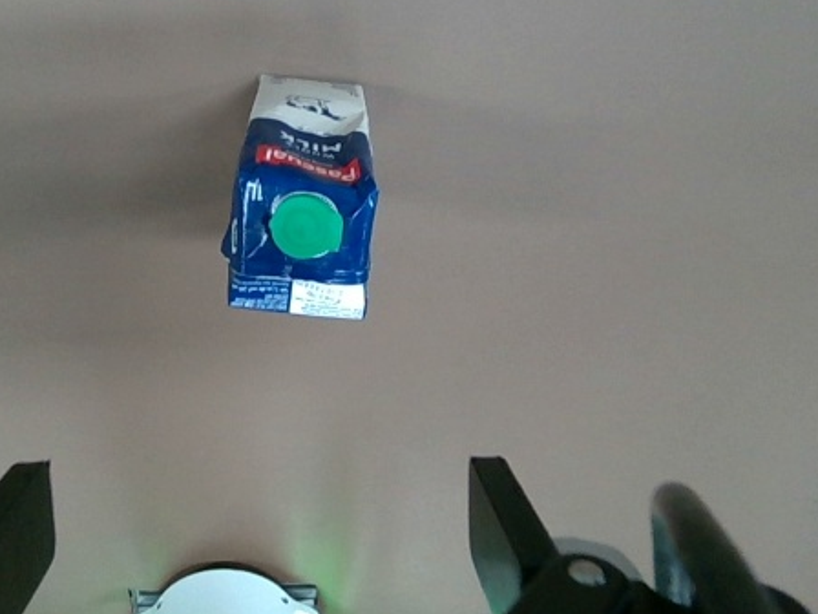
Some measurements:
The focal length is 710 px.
What's the approach-axis offset to the green cap from the fingertips?

That'd be 18.4 cm.

What's the sideways correction so the jaws line up with the green cap?

Maybe 1.2 cm to the right.

